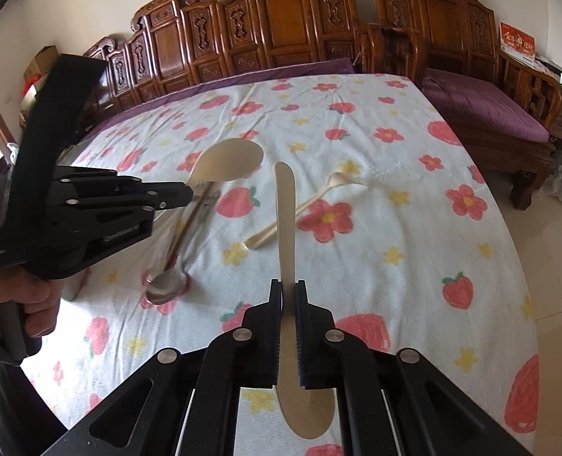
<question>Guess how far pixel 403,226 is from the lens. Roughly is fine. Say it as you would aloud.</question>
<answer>nine inches</answer>
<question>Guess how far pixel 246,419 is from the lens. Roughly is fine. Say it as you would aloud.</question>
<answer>five inches</answer>
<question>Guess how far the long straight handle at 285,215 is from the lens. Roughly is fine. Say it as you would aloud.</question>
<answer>five inches</answer>
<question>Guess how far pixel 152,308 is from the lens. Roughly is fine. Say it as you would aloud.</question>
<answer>eight inches</answer>
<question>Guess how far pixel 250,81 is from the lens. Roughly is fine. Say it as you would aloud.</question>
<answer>thirty-seven inches</answer>
